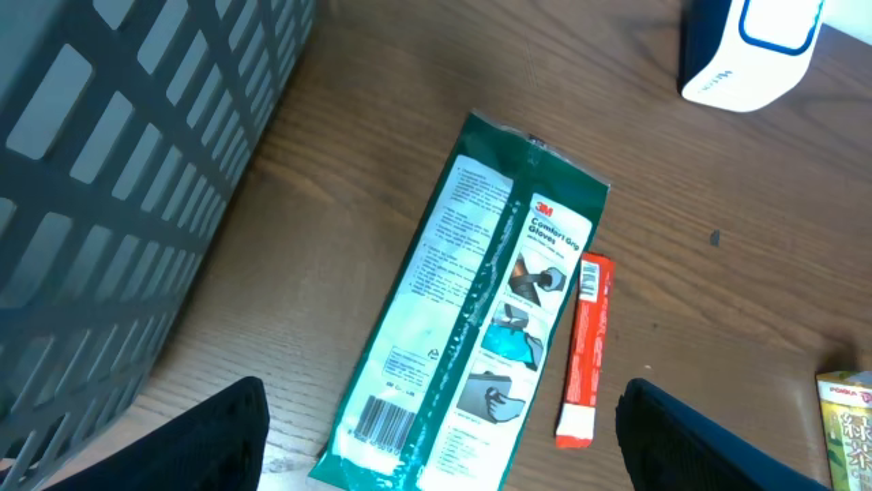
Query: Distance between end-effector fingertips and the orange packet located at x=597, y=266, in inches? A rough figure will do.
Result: 12 in.
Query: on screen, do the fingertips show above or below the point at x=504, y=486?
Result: Above.
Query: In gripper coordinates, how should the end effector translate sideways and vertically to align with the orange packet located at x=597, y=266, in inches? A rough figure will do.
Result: 5 in right; 4 in down.
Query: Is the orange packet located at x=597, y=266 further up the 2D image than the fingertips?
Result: Yes.
